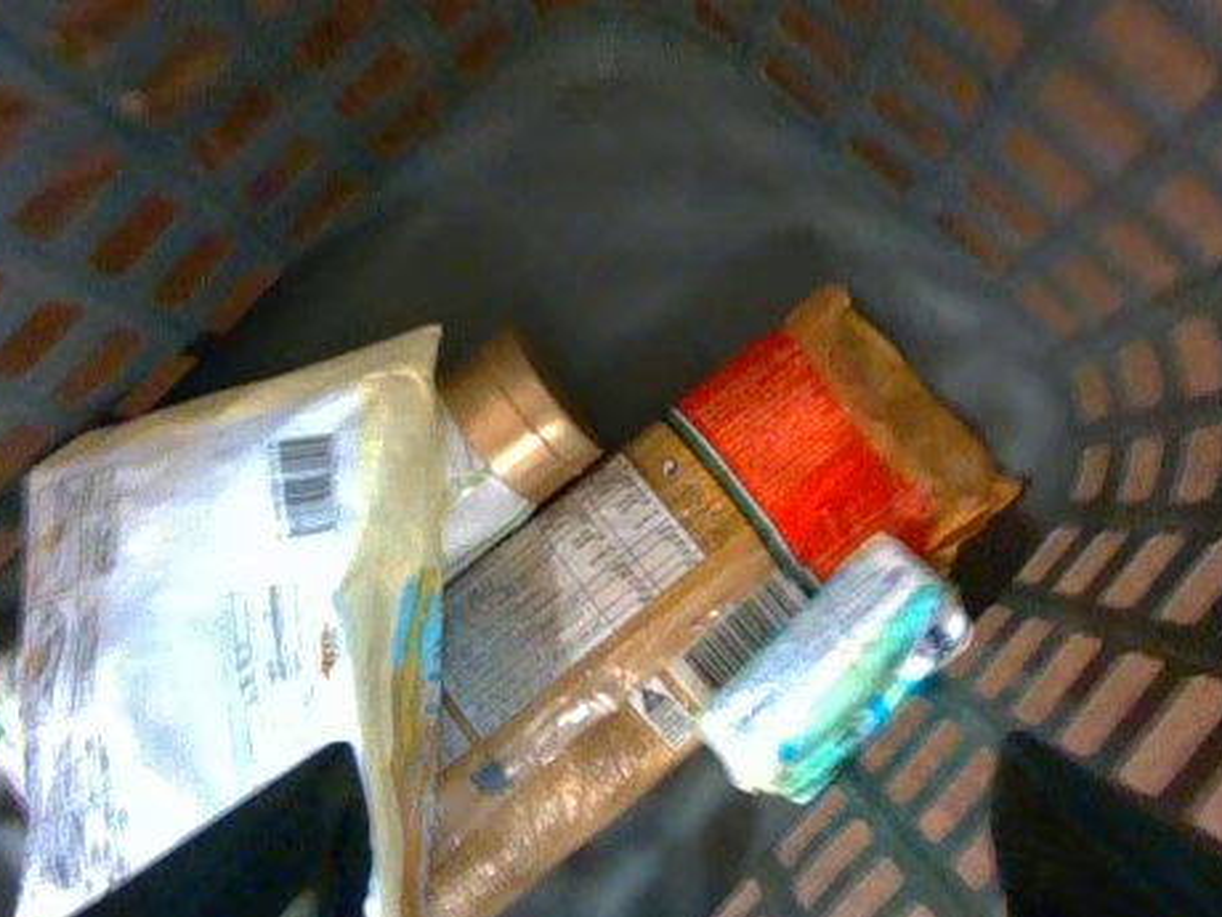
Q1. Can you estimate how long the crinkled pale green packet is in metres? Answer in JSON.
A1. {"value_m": 0.077}

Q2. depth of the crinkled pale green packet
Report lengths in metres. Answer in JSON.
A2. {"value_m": 0.224}

